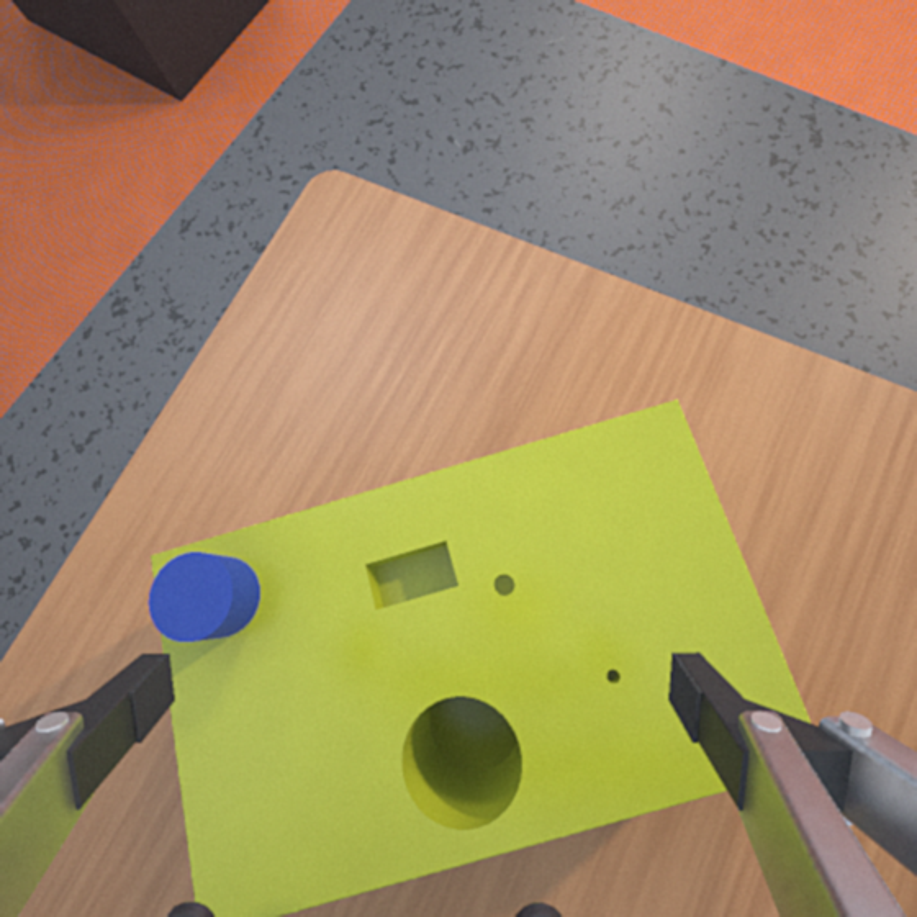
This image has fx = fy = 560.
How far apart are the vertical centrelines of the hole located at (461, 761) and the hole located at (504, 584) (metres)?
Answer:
~0.061 m
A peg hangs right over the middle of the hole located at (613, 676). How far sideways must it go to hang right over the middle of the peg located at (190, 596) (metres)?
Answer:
~0.147 m
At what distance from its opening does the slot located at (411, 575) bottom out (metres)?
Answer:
~0.014 m
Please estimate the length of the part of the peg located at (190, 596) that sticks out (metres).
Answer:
~0.022 m
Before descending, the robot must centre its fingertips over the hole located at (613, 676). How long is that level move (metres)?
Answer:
~0.055 m
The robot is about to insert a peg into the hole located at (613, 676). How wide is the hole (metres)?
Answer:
~0.005 m
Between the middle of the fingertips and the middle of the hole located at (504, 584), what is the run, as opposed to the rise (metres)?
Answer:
~0.028 m
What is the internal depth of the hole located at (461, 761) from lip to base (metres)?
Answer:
~0.067 m
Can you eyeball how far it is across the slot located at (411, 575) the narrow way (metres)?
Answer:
~0.017 m
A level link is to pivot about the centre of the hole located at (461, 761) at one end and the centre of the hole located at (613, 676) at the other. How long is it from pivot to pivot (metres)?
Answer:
~0.060 m
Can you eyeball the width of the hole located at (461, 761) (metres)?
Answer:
~0.042 m
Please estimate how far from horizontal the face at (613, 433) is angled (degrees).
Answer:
~0 deg
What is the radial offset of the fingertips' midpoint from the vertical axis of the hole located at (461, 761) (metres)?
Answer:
~0.037 m
